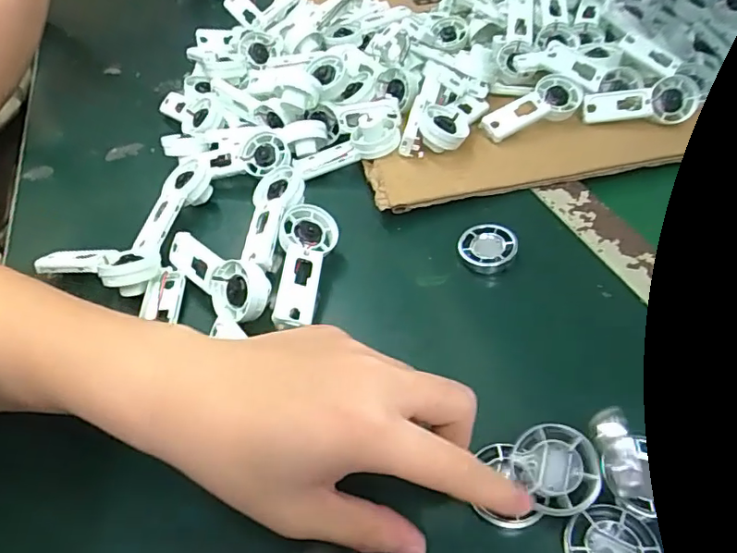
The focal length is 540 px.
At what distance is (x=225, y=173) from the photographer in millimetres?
452

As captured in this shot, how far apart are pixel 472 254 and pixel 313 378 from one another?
0.622 feet

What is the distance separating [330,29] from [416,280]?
31.9 cm

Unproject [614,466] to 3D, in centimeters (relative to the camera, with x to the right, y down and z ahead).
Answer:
(10.6, 8.2, 23.3)

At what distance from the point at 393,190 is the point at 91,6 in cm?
75.2

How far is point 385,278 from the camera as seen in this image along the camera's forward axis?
37.5 cm

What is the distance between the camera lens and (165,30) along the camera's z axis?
0.77 m

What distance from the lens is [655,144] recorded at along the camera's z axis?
451 millimetres

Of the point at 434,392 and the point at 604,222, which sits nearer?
the point at 434,392

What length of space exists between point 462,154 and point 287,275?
0.19m

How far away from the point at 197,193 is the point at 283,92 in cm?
11.2

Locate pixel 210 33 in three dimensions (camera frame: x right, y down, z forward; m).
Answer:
(-0.174, -0.266, 0.591)

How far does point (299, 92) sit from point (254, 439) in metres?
0.32

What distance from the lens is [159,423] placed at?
8.45 inches

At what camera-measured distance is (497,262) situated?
1.190 ft

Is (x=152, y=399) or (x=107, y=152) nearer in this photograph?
(x=152, y=399)

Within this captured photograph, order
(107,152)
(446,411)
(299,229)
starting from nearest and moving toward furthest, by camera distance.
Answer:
(446,411), (299,229), (107,152)

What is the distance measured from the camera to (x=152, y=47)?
737mm

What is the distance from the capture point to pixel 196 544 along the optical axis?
25.1 centimetres

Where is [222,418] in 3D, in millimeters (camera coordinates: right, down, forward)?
(-57, 55, 210)

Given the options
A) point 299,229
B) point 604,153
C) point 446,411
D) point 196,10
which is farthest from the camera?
point 196,10

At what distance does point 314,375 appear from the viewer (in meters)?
0.22

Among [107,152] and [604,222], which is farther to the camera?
[107,152]
